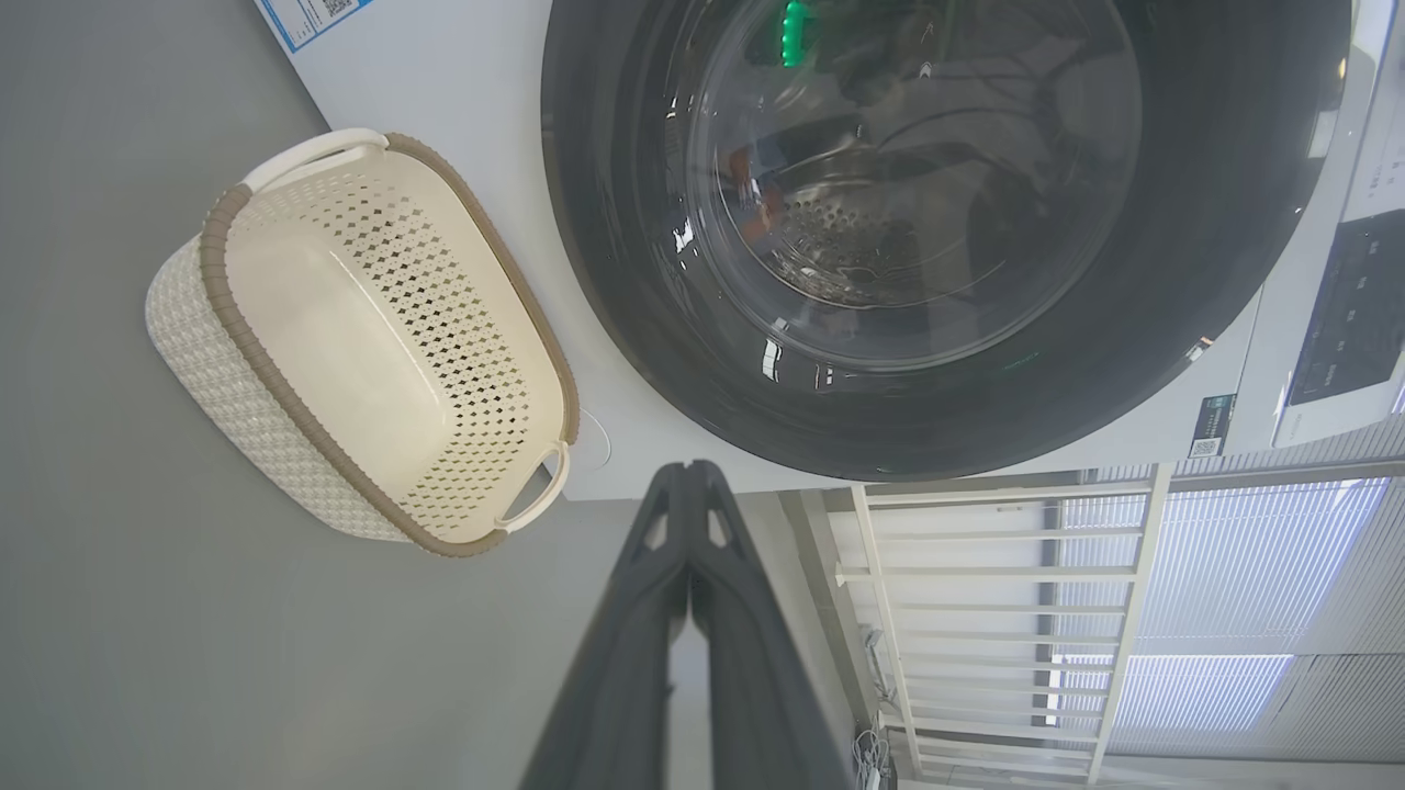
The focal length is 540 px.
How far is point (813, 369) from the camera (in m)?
0.427
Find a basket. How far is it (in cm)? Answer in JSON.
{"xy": [220, 363], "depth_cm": 27.8}
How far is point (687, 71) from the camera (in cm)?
34.0
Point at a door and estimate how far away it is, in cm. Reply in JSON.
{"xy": [614, 273], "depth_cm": 39.5}
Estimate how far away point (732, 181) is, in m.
0.385
